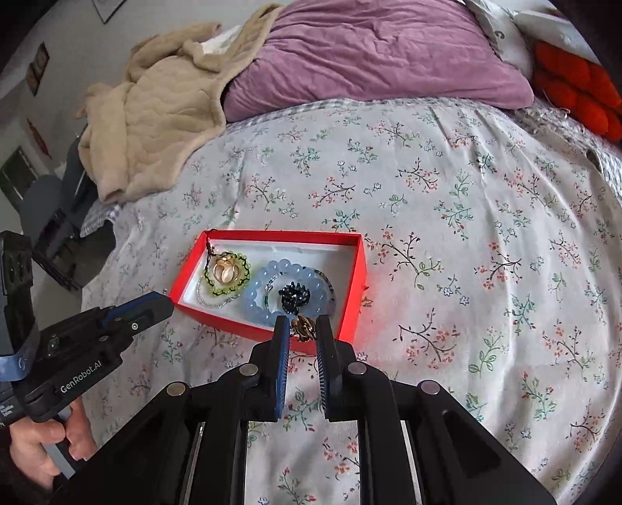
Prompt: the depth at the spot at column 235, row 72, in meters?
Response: Close to 0.453 m.

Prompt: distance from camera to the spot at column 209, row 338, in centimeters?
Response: Maybe 24.1 cm.

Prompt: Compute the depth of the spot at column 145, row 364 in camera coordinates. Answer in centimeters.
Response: The spot at column 145, row 364 sits about 23.5 cm away.

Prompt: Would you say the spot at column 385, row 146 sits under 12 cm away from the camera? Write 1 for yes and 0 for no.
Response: 0

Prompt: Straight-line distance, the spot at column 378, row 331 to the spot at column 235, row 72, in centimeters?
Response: approx 65.5 cm

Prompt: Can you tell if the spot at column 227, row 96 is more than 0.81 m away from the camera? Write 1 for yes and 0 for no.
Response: 0

